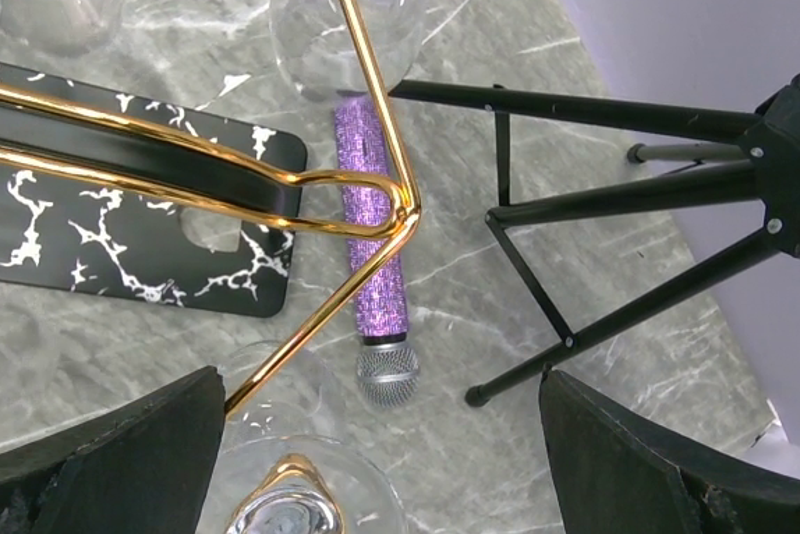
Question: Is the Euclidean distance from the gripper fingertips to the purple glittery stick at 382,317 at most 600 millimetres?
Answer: yes

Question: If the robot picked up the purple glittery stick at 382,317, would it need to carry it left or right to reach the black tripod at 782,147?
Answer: right

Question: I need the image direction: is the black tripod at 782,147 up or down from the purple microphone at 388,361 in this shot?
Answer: up

